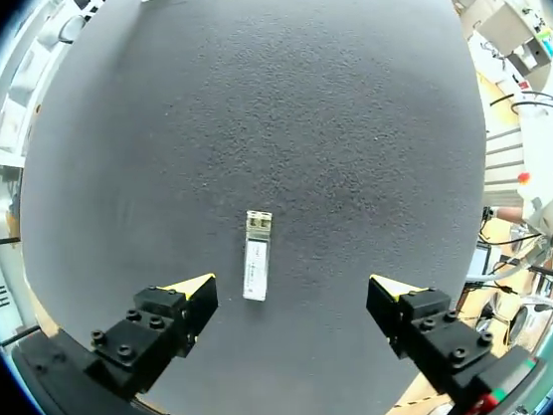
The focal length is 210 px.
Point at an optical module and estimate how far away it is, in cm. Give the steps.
Location: (257, 269)
Edges: (244, 255), (268, 256)
Size in the image = √((268 - 244)² + (256 - 255)²) = 24 px
Physical size ≈ 1.4 cm
Distance from the camera = focal length · physical size / size in the image = 210 · 1.4 / 24 = 12.2 cm
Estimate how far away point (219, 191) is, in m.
0.127
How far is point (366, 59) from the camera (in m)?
0.131
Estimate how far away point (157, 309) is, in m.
0.060
